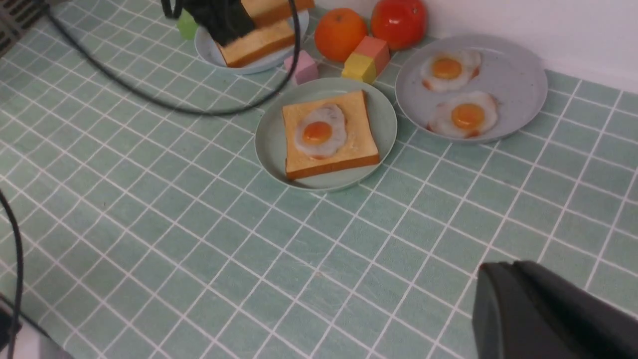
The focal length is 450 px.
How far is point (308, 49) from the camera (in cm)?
69.9
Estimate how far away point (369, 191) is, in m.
0.543
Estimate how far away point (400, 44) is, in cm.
62.8
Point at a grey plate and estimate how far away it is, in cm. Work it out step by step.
Position in the image: (512, 78)
Edge pixels: (395, 89), (547, 89)
Apparent size = 547 - 395 = 152 px
Physical size: about 18.7 cm
Depth = focal length * physical size / apparent size = 450 * 18.7 / 152 = 55.4 cm
